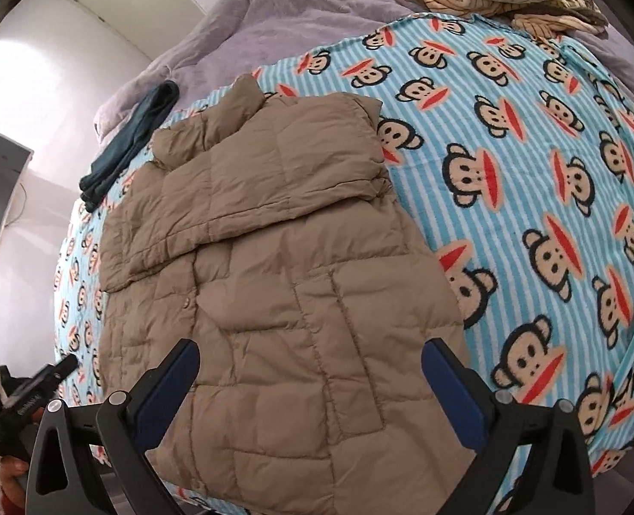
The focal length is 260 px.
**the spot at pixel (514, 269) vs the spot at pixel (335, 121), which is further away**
the spot at pixel (335, 121)

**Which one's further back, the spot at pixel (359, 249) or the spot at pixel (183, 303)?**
the spot at pixel (183, 303)

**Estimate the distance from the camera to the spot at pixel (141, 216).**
36.1 centimetres

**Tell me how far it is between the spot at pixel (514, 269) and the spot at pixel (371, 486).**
23.1 centimetres

